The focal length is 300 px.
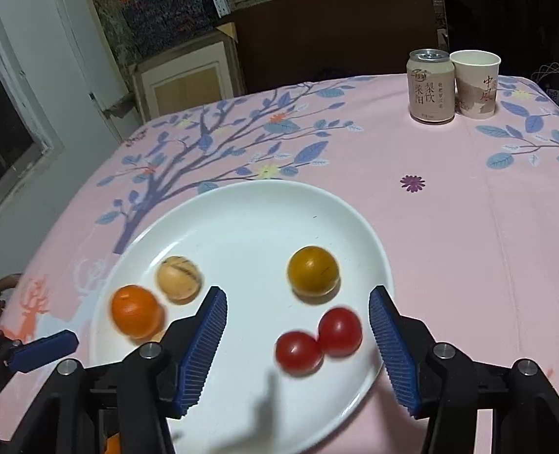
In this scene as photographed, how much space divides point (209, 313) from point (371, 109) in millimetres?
398

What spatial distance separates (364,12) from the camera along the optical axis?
2.968 feet

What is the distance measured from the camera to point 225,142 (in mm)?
462

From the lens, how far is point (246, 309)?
0.238 m

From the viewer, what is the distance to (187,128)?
0.547 m

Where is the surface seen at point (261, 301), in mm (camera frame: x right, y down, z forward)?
(-15, 60, 239)

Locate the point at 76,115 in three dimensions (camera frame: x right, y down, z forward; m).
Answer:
(-1.007, -0.527, 1.154)

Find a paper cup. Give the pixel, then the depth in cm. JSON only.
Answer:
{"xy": [476, 83], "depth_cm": 29.0}

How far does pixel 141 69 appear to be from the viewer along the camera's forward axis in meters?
1.307

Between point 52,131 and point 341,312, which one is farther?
point 52,131

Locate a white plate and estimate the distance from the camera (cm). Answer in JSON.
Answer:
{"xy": [249, 204], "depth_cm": 30.0}

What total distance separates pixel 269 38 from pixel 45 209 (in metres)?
1.254

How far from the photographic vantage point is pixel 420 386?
0.065m

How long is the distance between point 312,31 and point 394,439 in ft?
4.165

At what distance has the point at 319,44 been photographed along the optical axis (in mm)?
1047

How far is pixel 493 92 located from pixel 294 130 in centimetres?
29.0

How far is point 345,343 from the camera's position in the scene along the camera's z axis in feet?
0.570

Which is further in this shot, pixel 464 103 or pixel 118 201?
pixel 118 201

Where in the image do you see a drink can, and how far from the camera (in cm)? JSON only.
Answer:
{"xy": [430, 86], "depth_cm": 30.8}
